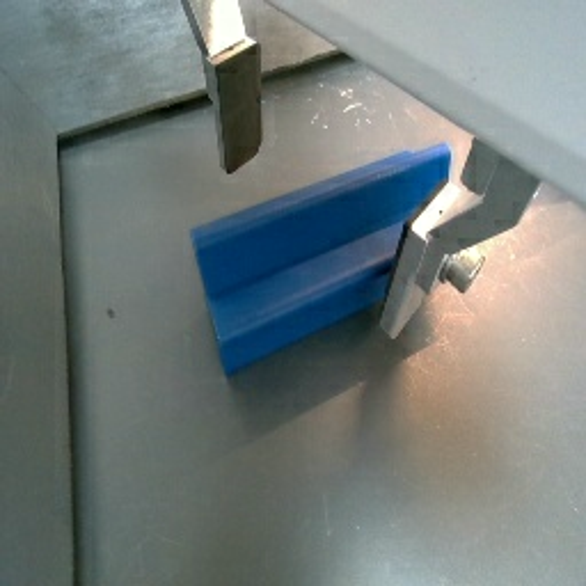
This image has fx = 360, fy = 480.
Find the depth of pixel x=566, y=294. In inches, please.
6.1 in
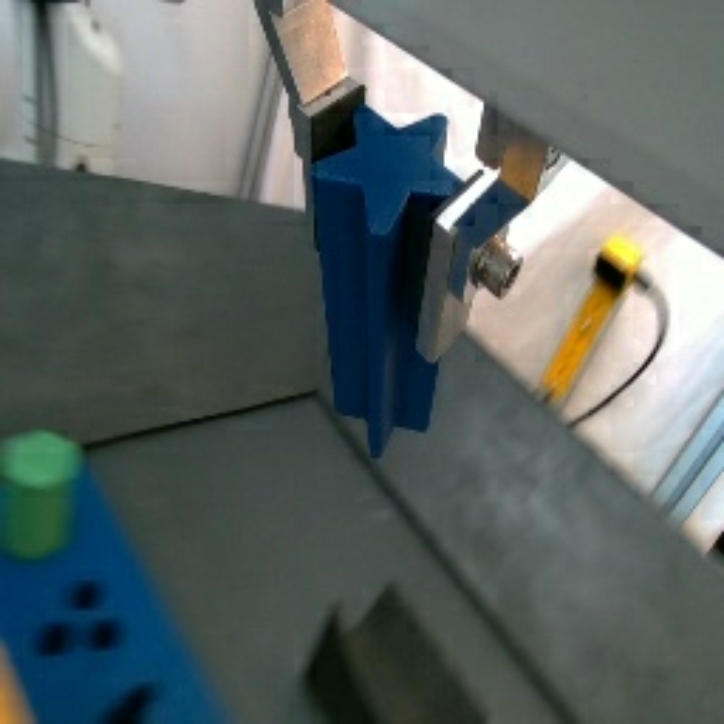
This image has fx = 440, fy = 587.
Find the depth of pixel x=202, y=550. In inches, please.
16.2 in
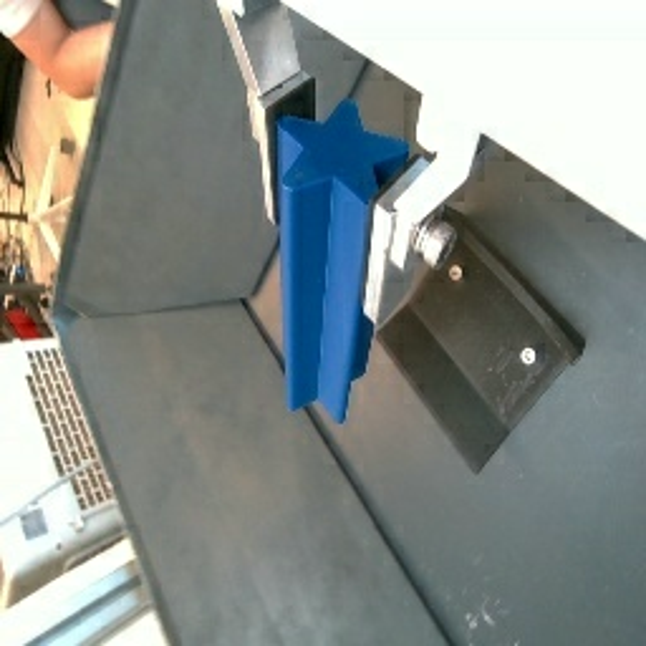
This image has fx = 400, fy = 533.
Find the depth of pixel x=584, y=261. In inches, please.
11.4 in
